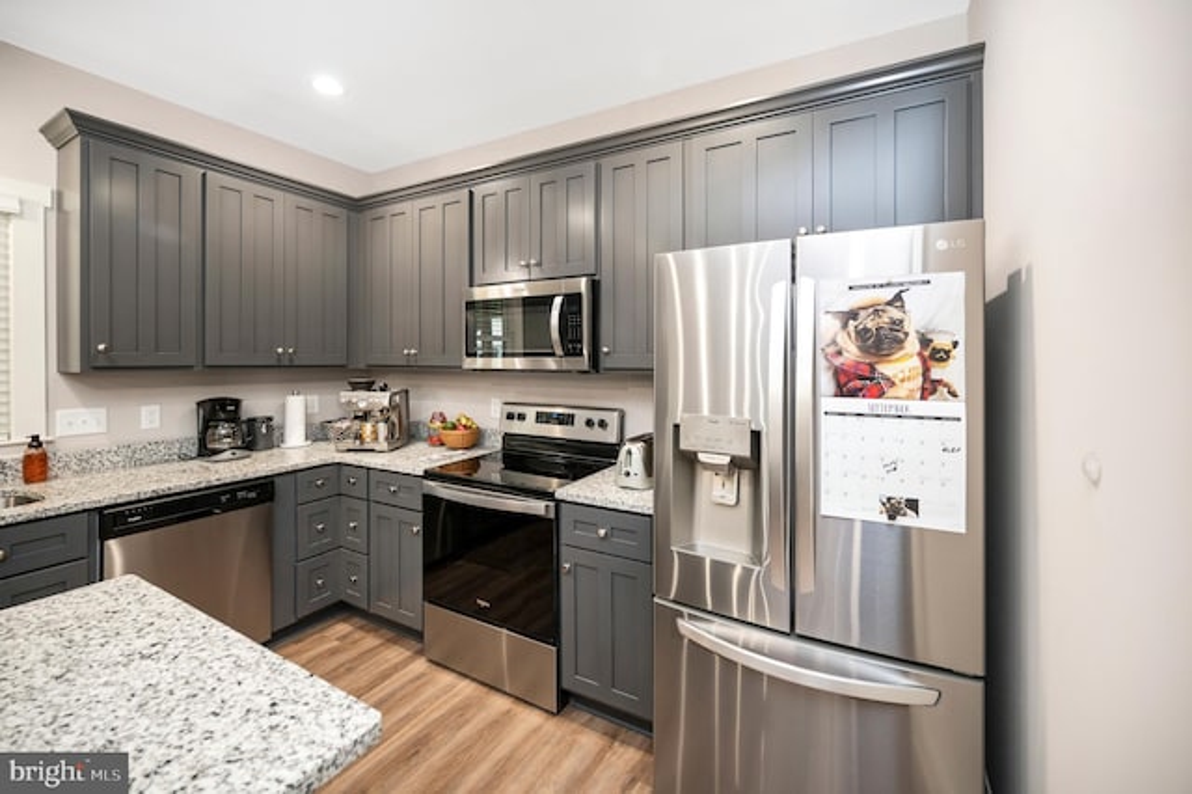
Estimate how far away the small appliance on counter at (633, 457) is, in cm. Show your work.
Edge pixels: (635, 435), (635, 489)
True size ≈ 22.3 cm
Size in pixels = 489 − 435 = 54 px
Focal length ≈ 500 px
Depth = focal length × true size / size in pixels = 500 × 22.3 / 54 = 206.5 cm
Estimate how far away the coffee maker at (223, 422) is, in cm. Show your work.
Edge pixels: (218, 396), (218, 454)
True size ≈ 32.2 cm
Size in pixels = 454 − 396 = 58 px
Depth = focal length × true size / size in pixels = 500 × 32.2 / 58 = 277.6 cm
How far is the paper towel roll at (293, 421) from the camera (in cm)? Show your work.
Edge pixels: (295, 393), (295, 448)
True size ≈ 33.9 cm
Size in pixels = 448 − 393 = 55 px
Depth = focal length × true size / size in pixels = 500 × 33.9 / 55 = 308.2 cm
